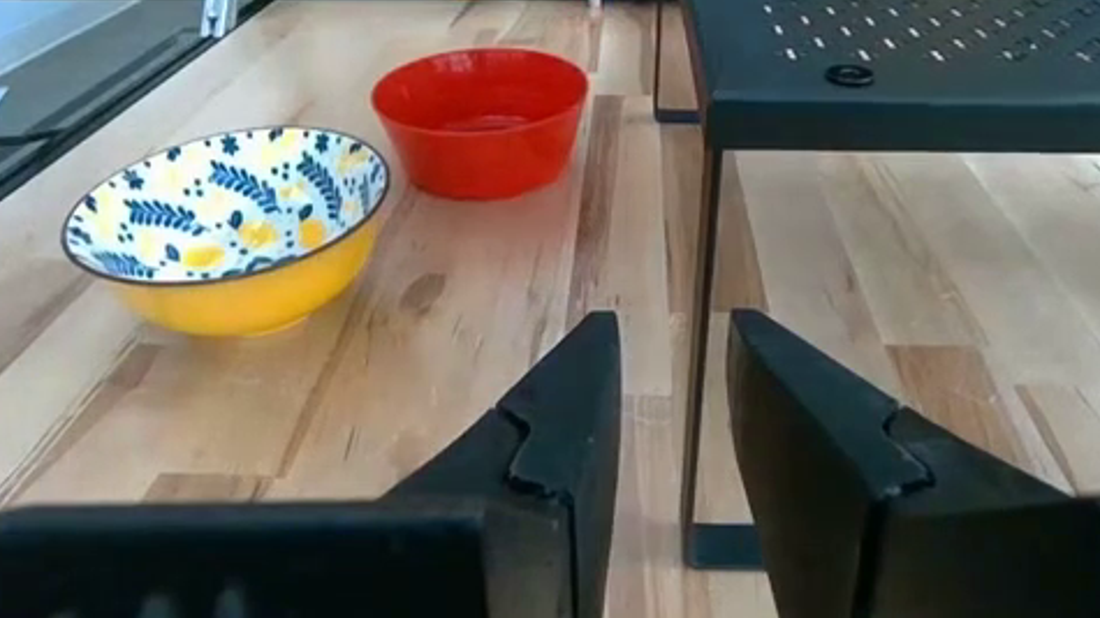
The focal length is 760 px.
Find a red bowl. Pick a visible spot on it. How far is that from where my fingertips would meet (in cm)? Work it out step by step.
Where the fingertips would meet: at (679, 342), depth ≈ 10.9 cm
Red bowl: at (480, 107), depth ≈ 46.6 cm
Forward = object depth − fingertip depth = 46.6 − 10.9 = 35.7 cm
Right of the fingertips ≈ -8.8 cm
Down from the fingertips ≈ -8.5 cm
Total distance = √(forward² + right² + down²) = √(35.7² + (-8.8)² + (-8.5)²) = 37.7 cm
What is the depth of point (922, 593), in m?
0.053
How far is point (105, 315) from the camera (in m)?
0.329
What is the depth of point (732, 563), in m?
0.229
